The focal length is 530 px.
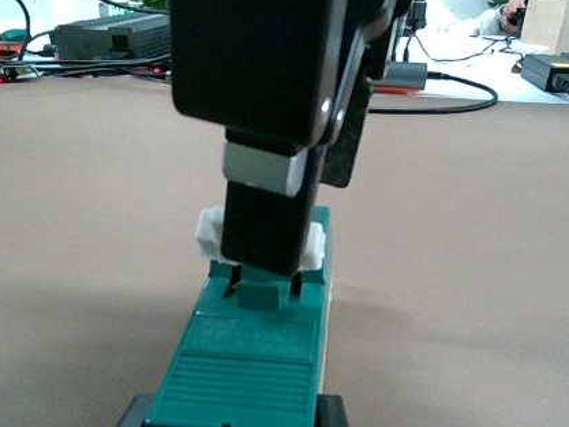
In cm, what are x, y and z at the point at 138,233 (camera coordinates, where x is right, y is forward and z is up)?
(-8.0, 28.8, -1.1)

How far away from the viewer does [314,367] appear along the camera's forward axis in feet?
0.48

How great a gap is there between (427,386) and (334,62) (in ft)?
0.40

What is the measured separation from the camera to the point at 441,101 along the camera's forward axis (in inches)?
22.66

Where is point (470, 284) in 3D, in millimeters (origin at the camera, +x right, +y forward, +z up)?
(87, 246, -33)

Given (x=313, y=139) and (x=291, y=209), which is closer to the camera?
(x=313, y=139)

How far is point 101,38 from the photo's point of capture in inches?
27.41

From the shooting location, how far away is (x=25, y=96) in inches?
22.41

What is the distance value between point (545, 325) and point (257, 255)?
13.8cm

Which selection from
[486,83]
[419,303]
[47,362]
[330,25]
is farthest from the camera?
[486,83]

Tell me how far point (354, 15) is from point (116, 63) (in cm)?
58.2

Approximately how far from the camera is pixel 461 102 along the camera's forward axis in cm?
57.0

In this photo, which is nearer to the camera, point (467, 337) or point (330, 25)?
point (330, 25)

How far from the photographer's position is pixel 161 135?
0.45 meters

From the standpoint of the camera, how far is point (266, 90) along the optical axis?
11.3 cm

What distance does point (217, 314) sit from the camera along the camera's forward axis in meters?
0.17

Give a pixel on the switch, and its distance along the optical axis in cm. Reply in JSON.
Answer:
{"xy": [250, 373], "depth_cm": 14.4}

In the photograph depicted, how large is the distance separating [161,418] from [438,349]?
11.6 cm
